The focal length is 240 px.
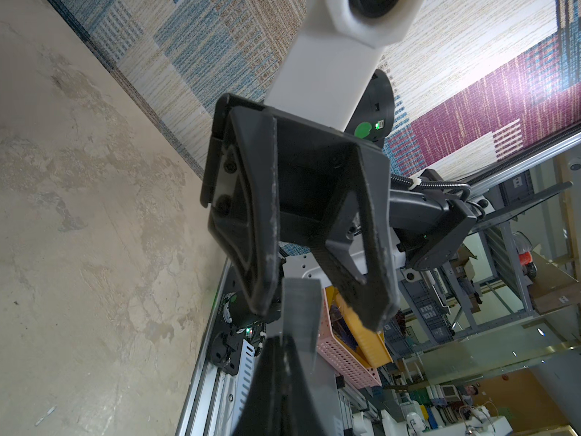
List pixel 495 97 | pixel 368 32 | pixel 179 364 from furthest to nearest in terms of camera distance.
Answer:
pixel 495 97 → pixel 179 364 → pixel 368 32

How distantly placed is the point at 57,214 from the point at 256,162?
1.129 ft

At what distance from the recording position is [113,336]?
28.8 cm

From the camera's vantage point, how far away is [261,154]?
94mm

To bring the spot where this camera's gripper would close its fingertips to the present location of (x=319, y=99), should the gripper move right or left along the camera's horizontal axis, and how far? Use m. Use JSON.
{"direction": "right", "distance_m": 0.021}

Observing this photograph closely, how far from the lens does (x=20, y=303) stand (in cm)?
22.9

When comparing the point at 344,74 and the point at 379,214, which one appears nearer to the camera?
the point at 379,214

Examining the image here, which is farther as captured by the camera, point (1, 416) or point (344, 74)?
point (1, 416)

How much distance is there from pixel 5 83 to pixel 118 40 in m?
0.288

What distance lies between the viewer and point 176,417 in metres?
0.314

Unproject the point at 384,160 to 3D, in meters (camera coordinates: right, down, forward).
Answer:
(0.047, -0.027, 0.125)

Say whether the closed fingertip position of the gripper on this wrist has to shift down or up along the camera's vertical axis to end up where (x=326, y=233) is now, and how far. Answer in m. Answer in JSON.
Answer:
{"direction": "up", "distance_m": 0.040}

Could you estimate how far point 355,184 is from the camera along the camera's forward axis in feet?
0.389

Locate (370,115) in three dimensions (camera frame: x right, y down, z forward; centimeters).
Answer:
(6.5, -7.9, 20.2)

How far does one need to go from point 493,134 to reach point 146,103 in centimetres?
85.7

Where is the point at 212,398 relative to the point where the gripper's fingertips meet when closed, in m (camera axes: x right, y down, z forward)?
(-0.115, 0.209, 0.277)

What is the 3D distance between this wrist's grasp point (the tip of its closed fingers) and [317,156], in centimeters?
8.9

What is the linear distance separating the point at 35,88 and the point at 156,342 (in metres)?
0.388

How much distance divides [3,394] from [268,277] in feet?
0.972

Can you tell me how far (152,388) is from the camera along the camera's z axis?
303mm

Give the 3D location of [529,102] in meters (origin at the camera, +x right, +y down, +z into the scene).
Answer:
(0.551, -0.250, 0.587)

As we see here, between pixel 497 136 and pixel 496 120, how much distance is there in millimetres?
39

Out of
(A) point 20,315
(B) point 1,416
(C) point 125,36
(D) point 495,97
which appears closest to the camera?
(B) point 1,416

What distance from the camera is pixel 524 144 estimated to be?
63.9 cm

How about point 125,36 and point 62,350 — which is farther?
point 125,36

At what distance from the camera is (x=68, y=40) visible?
425 millimetres

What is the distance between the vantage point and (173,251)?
430 mm
